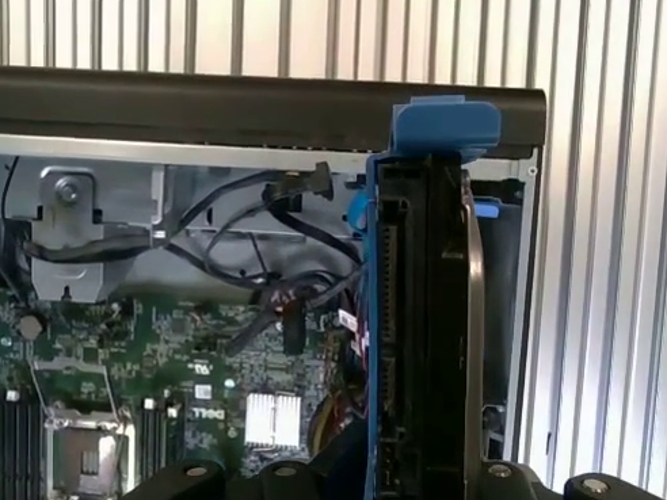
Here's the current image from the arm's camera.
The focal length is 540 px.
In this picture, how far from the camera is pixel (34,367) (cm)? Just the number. 44.6
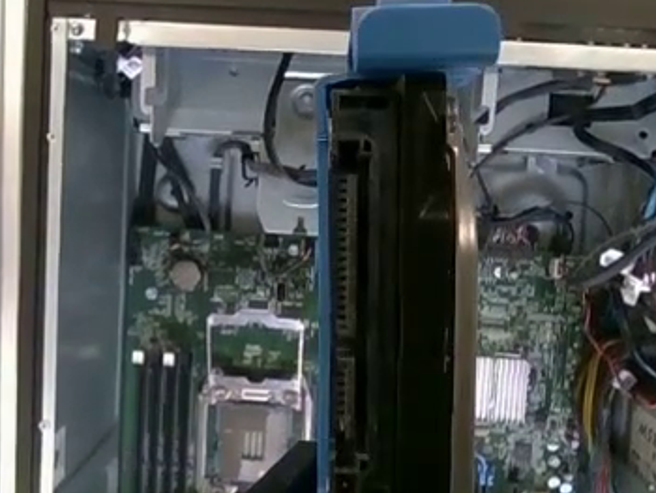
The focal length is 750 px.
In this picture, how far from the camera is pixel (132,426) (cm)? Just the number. 50.5
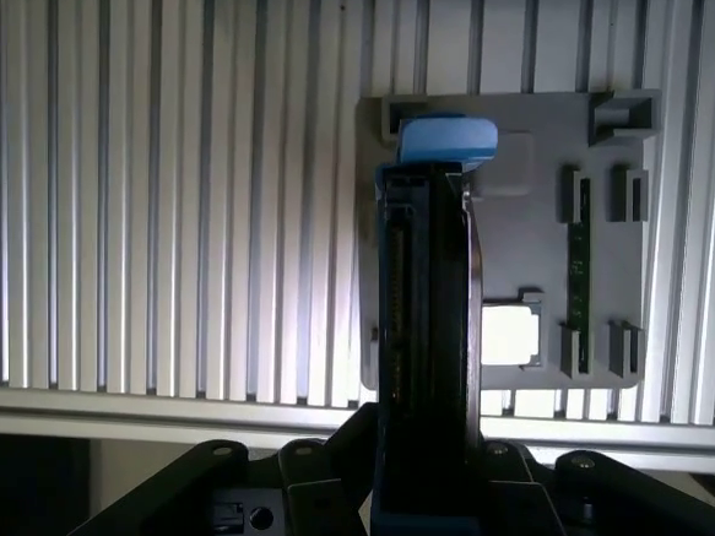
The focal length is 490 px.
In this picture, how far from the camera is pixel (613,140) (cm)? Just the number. 34.3
